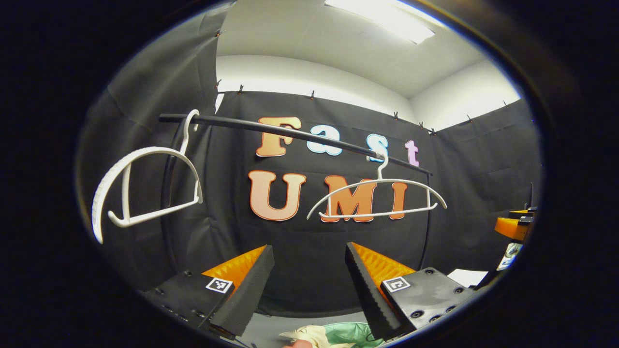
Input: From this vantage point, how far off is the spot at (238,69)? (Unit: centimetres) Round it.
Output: 119
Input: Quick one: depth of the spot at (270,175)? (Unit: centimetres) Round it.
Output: 82
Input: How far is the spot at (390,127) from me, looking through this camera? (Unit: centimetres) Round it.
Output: 102
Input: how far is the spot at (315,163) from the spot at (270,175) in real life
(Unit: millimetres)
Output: 266
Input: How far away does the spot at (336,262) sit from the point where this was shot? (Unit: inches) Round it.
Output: 29
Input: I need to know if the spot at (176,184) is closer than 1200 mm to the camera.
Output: yes
